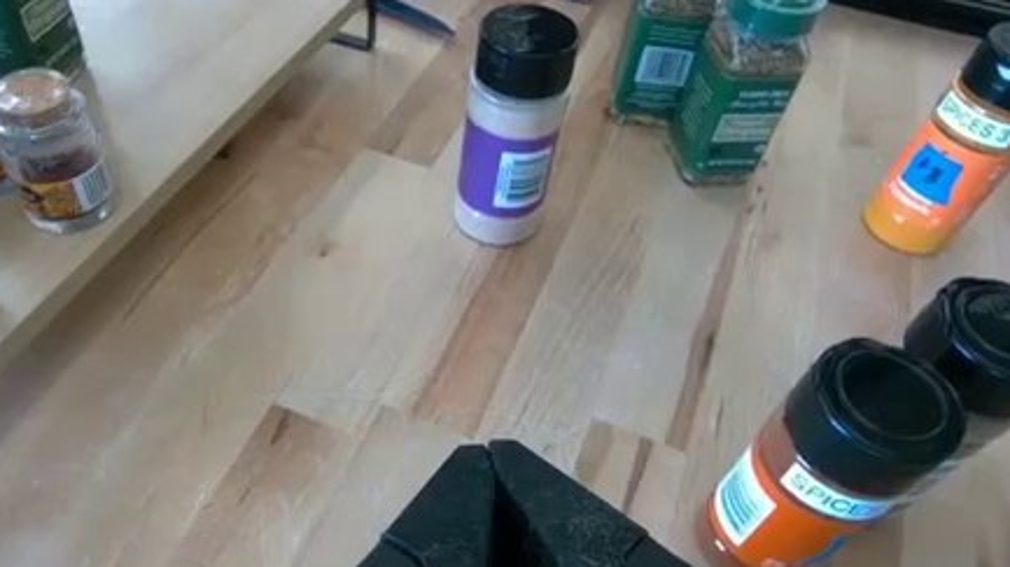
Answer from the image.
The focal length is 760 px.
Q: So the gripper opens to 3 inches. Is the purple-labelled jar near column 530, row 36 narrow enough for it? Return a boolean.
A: True
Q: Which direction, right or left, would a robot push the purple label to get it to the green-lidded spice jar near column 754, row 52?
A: right
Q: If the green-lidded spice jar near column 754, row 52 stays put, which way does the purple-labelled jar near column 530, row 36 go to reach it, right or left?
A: right
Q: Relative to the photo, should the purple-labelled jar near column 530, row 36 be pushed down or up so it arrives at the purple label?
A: down
